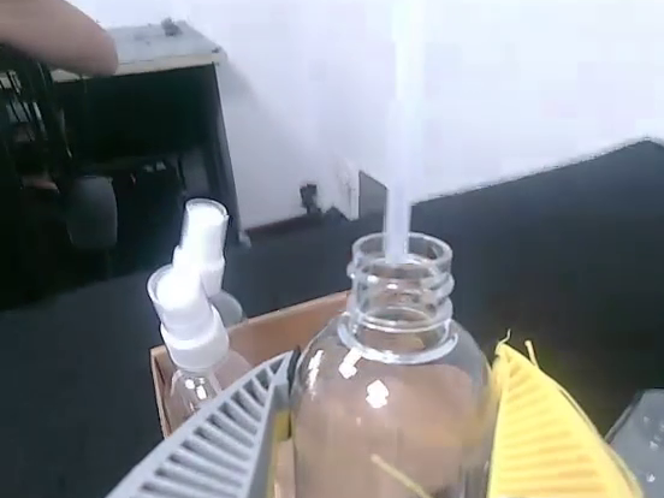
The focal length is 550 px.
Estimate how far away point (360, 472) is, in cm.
10.7
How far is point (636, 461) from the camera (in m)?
0.32
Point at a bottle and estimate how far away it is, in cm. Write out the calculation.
Pixel: (393, 399)
Opposite edges: (291, 397), (496, 397)
Size in pixels = 496 - 291 = 205 px
Actual size ≈ 4.3 cm
Depth = focal length × actual size / size in pixels = 550 × 4.3 / 205 = 11.5 cm
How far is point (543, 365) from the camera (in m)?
0.39
